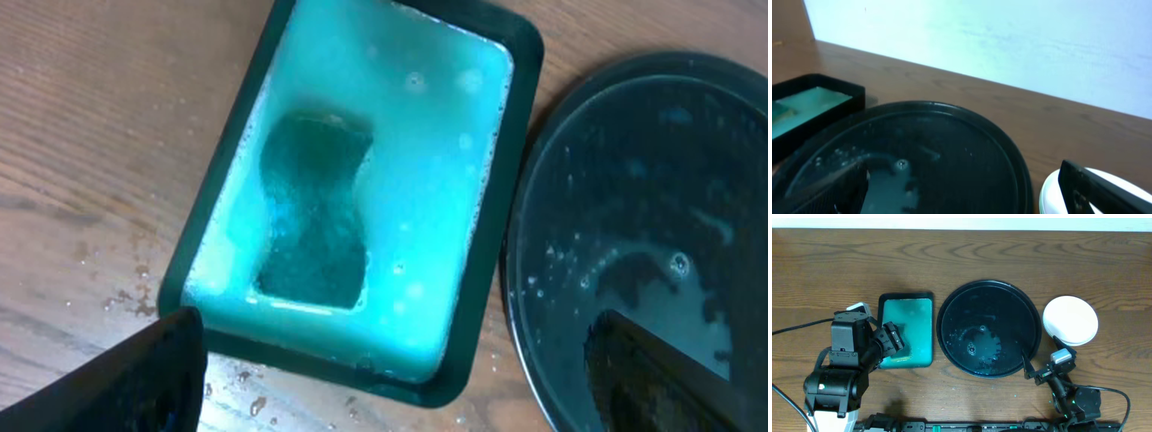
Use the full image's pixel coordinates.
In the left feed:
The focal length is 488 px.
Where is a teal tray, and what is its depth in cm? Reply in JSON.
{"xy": [491, 265], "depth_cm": 33.7}
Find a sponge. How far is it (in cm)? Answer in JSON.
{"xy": [313, 217], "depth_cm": 32.0}
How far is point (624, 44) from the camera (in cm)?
41.7
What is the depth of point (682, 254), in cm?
38.7
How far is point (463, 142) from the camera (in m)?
0.356
